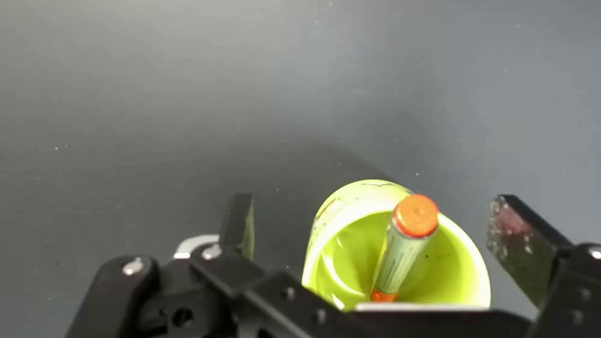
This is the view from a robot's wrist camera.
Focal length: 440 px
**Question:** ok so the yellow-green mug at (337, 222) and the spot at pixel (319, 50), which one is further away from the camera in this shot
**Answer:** The spot at pixel (319, 50).

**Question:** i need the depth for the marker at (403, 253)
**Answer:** 19.8cm.

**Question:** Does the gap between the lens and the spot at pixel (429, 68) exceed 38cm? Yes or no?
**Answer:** No.

